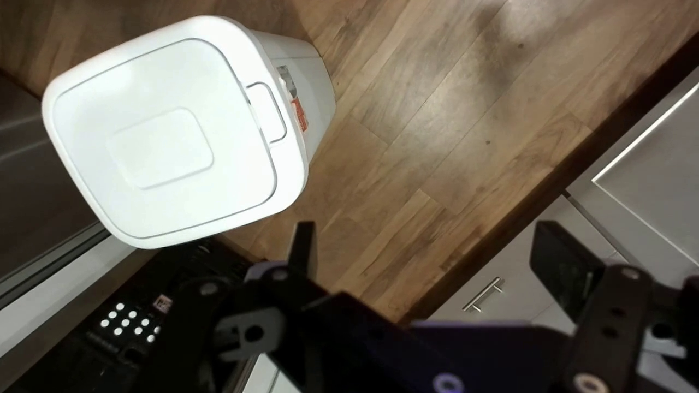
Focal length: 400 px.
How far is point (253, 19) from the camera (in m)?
1.086
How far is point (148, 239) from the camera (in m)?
0.684
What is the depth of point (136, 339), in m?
0.968
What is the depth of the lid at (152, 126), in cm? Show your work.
Physical span ≈ 28.9 cm
Endpoints: (119, 46), (194, 226)
Span in pixels = √((194 − 119)² + (226 − 46)²) = 195 px
Depth = focal length × physical span / span in pixels = 400 × 28.9 / 195 = 59.3 cm
